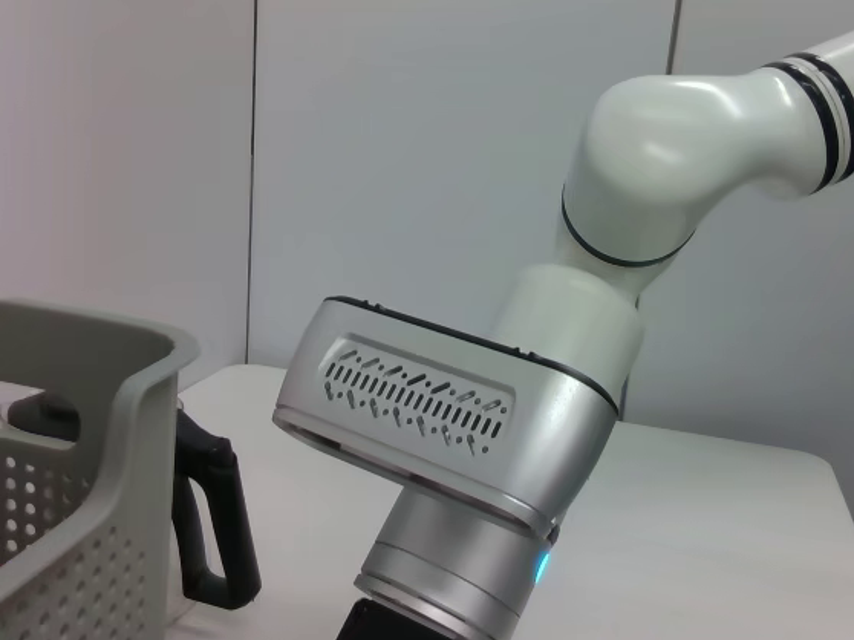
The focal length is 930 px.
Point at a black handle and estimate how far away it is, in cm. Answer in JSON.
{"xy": [205, 460], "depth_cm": 46.8}
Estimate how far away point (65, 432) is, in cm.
45.0
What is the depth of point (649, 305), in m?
0.853
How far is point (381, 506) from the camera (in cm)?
66.1
